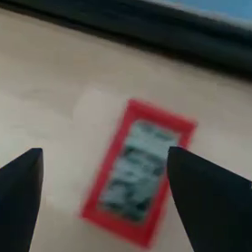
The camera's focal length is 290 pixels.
Given the point at (x=129, y=45) and the label @ (x=137, y=171), the farther one from the lens is the point at (x=129, y=45).
The image puts the black frame rail @ (x=173, y=26) at a depth of 16.4 centimetres.
The depth of the point at (x=207, y=20) is 16.5 centimetres.
The estimated depth of the point at (x=29, y=103) from the camera is 16.4 centimetres.
In this image, the depth of the point at (x=49, y=42) is roughly 17.5 centimetres.
From where the picture was taken, the point at (x=103, y=78) is about 16.8 centimetres away.
